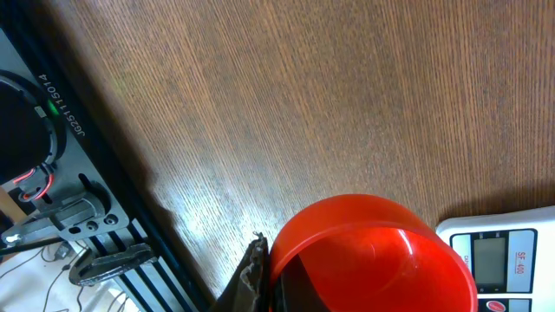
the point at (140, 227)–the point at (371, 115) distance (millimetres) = 203
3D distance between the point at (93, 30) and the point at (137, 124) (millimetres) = 68
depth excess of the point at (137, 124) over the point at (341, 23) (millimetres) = 40
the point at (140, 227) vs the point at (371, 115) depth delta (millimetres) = 35
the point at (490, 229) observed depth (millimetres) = 207
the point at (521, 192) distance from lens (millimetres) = 213
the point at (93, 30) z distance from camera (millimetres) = 189
